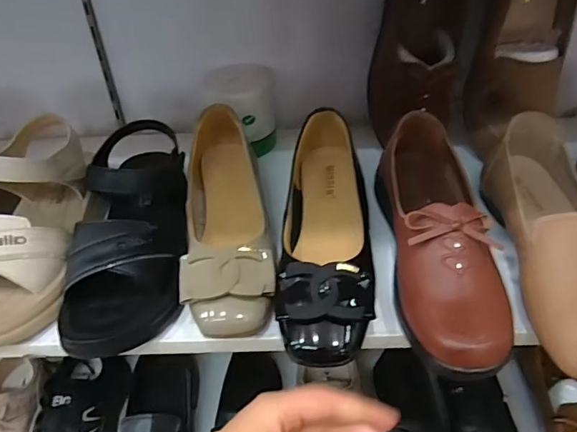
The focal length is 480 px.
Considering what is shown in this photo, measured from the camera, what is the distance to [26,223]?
0.386 metres

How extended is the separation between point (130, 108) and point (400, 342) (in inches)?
16.62

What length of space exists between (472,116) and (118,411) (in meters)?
0.555

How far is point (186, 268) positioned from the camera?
0.361 meters

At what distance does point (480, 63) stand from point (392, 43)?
0.303 feet

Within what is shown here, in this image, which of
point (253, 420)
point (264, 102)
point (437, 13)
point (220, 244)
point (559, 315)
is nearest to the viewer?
point (253, 420)

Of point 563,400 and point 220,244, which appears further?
point 563,400

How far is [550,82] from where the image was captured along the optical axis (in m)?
0.454

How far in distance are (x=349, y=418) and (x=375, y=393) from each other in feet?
1.401

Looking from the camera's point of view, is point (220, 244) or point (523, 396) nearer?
point (220, 244)

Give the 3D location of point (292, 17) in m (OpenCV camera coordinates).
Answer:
(0.005, -0.219, 0.529)

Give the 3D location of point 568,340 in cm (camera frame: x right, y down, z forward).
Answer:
(18.9, 8.4, 32.4)

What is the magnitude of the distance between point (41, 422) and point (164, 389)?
0.155 meters

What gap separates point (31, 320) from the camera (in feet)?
1.235

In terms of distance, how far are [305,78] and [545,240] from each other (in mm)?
319

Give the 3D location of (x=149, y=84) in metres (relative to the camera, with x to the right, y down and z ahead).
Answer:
(-0.163, -0.155, 0.563)

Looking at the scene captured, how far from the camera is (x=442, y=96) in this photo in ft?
1.505

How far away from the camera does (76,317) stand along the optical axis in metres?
0.360

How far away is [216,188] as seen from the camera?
1.520ft

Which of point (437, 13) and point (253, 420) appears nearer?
point (253, 420)

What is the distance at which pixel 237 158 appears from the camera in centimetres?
48.8

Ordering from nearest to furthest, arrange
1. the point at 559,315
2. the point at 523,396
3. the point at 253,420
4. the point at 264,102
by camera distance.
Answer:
the point at 253,420 → the point at 559,315 → the point at 264,102 → the point at 523,396

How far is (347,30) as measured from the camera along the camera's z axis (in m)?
0.537
